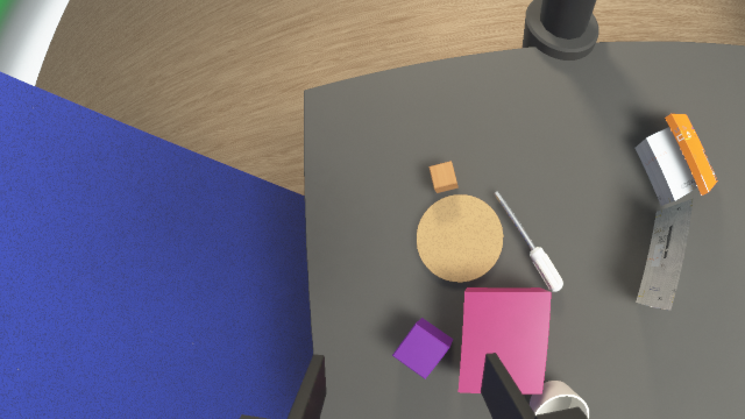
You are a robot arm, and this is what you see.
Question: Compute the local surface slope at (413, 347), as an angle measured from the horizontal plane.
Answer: 0°

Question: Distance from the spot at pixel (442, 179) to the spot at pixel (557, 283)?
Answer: 14.8 centimetres

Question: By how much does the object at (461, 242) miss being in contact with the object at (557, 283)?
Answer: 0.8 centimetres

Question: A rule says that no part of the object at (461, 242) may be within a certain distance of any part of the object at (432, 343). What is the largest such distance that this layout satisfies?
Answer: 4.5 centimetres

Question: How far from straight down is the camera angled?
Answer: 20°

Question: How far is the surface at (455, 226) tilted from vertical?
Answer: 90°

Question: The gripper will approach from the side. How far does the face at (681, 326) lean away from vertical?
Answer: 90°

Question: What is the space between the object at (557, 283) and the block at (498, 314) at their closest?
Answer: 0.6 centimetres

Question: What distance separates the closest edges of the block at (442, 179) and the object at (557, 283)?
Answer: 3.7 centimetres

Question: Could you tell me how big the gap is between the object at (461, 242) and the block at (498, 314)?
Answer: 0.6 centimetres

